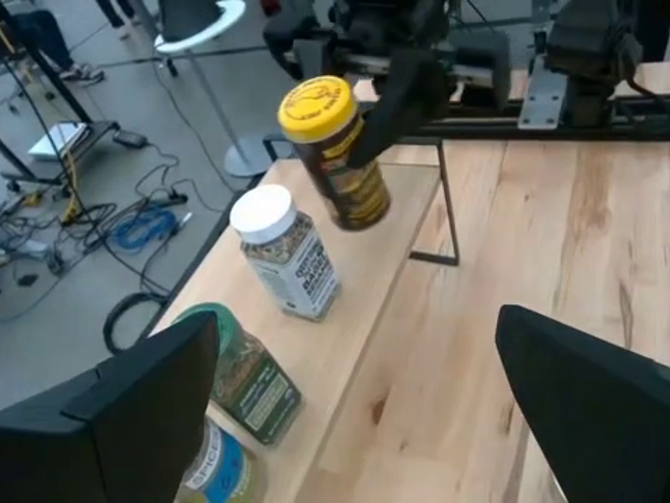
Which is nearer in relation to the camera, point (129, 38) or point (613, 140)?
point (613, 140)

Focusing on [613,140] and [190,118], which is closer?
[613,140]

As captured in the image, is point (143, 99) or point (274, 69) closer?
point (274, 69)

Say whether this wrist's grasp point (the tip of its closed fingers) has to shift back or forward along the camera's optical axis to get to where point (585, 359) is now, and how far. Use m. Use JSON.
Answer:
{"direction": "back", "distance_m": 0.032}

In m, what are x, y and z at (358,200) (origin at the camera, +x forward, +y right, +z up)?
(0.319, 0.016, 0.036)

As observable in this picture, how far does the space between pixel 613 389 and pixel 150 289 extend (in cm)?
195.7

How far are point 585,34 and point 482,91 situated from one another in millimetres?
319

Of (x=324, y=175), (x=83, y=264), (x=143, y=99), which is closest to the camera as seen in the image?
(x=324, y=175)

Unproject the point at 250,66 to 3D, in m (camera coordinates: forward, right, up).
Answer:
(3.108, -0.587, 1.278)

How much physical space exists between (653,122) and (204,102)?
2763 millimetres

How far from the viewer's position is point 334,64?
335 millimetres

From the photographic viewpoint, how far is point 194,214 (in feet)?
6.938

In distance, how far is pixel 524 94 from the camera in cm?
72.3

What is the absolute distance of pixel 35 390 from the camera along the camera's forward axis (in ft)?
5.416

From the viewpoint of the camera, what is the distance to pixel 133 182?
248.7 cm

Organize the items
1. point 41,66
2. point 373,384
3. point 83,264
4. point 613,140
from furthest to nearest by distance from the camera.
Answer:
point 41,66, point 83,264, point 613,140, point 373,384

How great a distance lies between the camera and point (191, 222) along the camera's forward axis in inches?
81.90

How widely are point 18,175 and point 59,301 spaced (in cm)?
129.3

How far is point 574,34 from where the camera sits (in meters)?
0.532

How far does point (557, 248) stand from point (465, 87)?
28.9 cm

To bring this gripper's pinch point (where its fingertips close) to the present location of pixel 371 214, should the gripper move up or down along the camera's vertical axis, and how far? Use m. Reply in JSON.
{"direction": "up", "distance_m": 0.047}

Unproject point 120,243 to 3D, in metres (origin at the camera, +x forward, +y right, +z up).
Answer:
(2.119, -1.025, 0.037)

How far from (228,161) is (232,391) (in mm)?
2208

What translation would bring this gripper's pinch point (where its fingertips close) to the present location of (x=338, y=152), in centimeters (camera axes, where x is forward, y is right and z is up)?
(17.7, -0.4, 8.2)

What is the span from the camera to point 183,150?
8.450 feet

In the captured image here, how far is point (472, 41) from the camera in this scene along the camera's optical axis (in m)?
0.278

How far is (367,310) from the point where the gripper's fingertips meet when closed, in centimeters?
24.9
